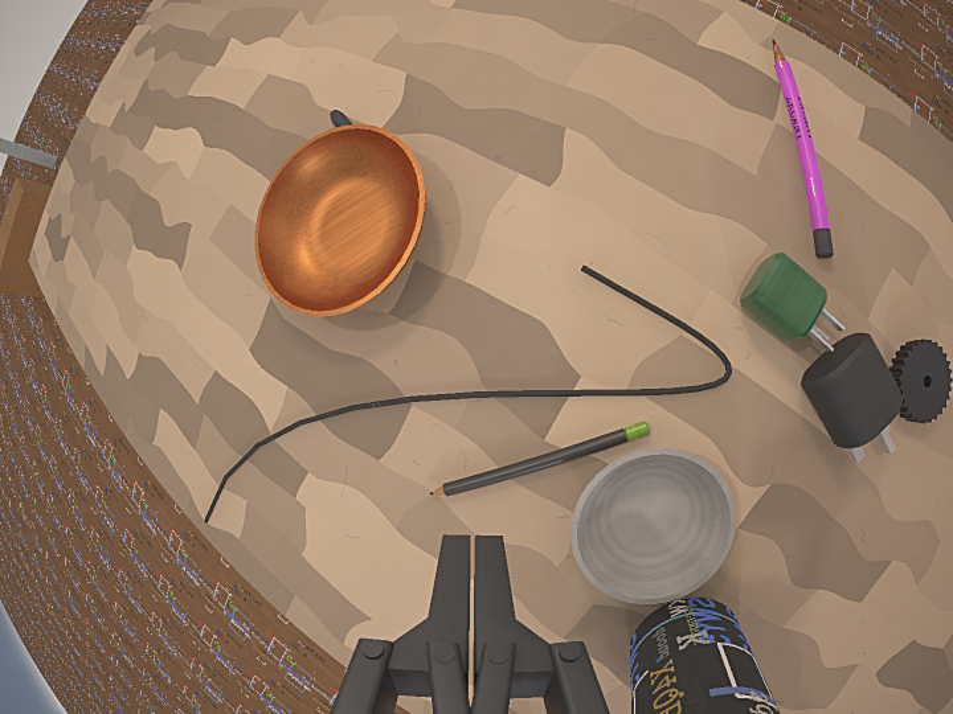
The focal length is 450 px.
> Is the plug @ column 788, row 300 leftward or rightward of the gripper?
right
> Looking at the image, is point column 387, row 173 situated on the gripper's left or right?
left
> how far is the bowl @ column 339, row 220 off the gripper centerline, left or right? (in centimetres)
8.5 centimetres left
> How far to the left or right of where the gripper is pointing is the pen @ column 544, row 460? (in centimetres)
3.6 centimetres right
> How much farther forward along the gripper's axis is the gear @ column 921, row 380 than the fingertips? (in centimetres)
about 6.2 centimetres
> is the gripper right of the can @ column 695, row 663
nope
